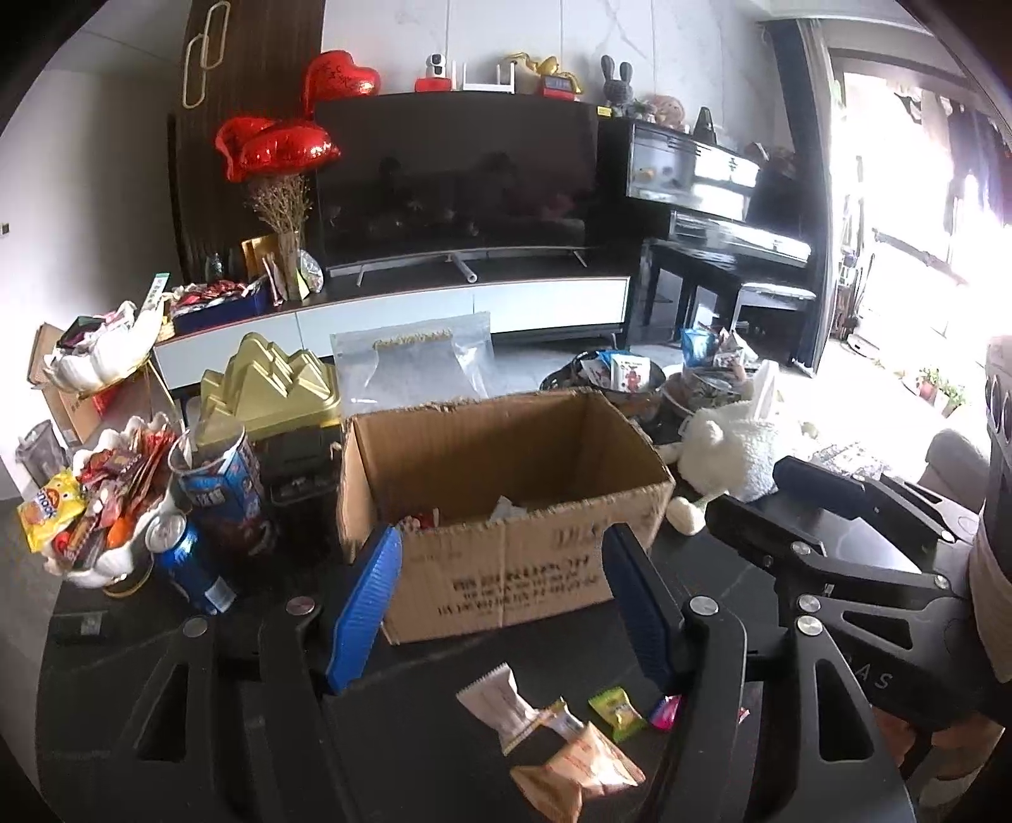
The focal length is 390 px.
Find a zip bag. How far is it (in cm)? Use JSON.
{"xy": [412, 367], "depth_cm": 47.4}
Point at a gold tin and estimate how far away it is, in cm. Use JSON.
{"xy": [272, 392], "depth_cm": 40.4}
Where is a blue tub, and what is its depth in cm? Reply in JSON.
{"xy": [222, 482], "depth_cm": 29.8}
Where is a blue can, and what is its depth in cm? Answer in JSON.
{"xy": [190, 567], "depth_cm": 25.3}
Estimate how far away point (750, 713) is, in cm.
22.5
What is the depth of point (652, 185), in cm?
138.9
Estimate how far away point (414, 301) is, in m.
1.283
